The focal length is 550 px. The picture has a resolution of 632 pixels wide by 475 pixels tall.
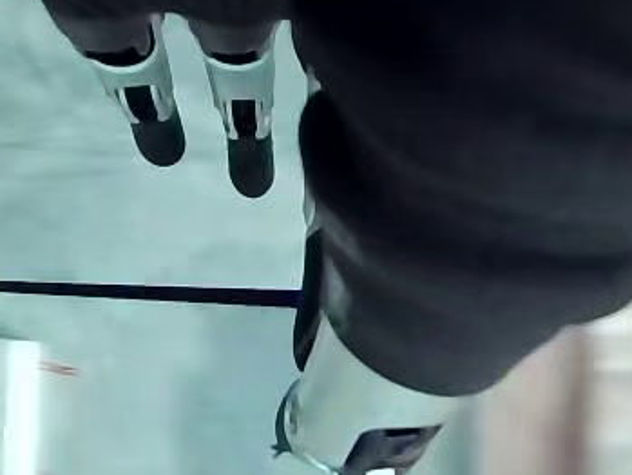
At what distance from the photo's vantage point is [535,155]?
64mm

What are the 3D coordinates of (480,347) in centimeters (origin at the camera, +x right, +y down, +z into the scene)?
(2.9, 1.9, 9.6)

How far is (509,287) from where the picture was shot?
7.9 centimetres

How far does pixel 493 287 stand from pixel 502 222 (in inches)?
0.45

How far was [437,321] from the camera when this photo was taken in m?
0.089

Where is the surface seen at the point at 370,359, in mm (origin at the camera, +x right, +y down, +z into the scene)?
(11, 24, 105)

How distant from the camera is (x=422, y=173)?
68 millimetres

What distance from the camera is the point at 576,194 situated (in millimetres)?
68

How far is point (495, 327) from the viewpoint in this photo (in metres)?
0.089

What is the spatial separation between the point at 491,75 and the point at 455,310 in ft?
0.128

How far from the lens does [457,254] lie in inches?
3.00

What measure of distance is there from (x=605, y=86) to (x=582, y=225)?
0.073ft

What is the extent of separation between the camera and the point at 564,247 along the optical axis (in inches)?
3.00

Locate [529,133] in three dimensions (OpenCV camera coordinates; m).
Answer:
(0.024, -0.012, 0.063)

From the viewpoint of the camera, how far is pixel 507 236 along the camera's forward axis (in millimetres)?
74

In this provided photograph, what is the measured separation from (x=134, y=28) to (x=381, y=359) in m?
0.077
